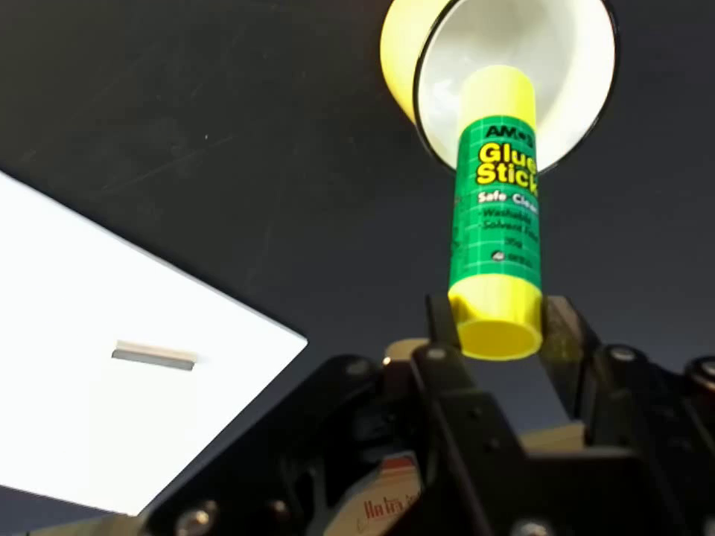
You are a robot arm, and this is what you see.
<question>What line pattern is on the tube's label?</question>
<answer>A grid of thin lines</answer>
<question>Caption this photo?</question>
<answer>Gripper holding a glue stick over a cup</answer>
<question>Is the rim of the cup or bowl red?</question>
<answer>No, the rim is black.</answer>
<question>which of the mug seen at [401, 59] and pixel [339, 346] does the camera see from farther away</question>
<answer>pixel [339, 346]</answer>
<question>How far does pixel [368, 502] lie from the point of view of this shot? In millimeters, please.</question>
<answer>1506</answer>
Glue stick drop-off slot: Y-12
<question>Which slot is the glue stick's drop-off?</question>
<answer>The glue stick's drop-off slot is Y-12.</answer>
